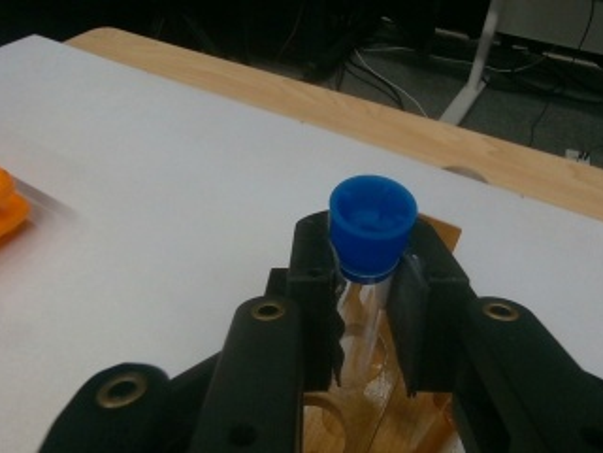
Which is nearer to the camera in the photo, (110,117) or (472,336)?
(472,336)

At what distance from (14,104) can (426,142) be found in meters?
0.41

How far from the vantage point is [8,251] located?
28.6cm

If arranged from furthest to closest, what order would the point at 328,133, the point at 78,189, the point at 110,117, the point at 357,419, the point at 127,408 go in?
the point at 110,117, the point at 328,133, the point at 78,189, the point at 357,419, the point at 127,408

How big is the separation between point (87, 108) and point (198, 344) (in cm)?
29.5

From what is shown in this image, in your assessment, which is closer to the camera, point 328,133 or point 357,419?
point 357,419

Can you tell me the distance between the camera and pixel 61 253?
0.28 m

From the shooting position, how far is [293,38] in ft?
4.76

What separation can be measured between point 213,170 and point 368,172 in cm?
12.6

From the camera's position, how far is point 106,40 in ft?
1.84

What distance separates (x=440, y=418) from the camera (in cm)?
18.6

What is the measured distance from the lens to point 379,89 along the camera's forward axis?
1.64 metres

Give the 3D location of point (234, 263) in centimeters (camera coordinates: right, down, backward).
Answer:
(-4.4, 2.4, -27.4)

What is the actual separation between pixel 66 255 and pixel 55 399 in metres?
0.10

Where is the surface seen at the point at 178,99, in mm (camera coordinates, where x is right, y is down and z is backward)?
(-124, -128, -417)

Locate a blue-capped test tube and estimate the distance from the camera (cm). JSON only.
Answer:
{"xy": [370, 248], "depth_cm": 6.8}

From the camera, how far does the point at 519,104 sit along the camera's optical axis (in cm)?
152.2

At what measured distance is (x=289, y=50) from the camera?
4.866 feet
